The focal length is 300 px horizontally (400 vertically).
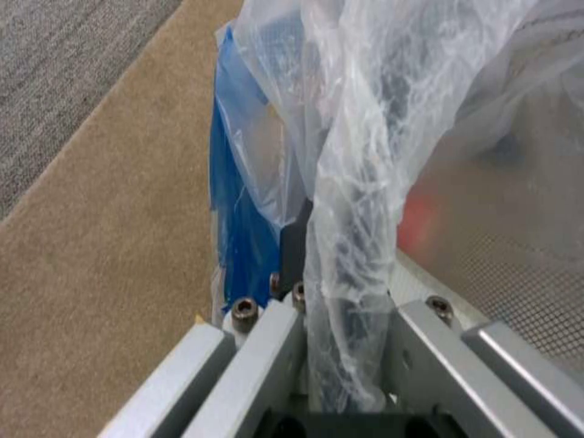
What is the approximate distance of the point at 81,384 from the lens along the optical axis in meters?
0.36

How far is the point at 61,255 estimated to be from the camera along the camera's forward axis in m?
0.40

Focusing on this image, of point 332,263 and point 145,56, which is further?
point 145,56

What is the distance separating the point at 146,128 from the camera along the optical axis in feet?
1.59

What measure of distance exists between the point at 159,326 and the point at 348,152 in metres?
0.40

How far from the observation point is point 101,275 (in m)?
0.40

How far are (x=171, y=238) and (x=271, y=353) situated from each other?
406mm

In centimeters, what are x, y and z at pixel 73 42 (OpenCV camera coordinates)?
(-36.8, -22.6, 49.6)

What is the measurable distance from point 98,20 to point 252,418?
0.64m

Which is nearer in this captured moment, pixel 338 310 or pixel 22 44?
pixel 338 310

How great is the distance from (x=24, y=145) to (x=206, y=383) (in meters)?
0.53

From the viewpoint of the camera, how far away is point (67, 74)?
18.86 inches

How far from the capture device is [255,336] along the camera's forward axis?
0.08m

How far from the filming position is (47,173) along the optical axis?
1.390ft

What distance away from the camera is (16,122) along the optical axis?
0.44m

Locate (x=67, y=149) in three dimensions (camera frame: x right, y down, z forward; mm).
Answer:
(-336, -80, 441)

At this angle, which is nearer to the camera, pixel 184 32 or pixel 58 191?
pixel 58 191
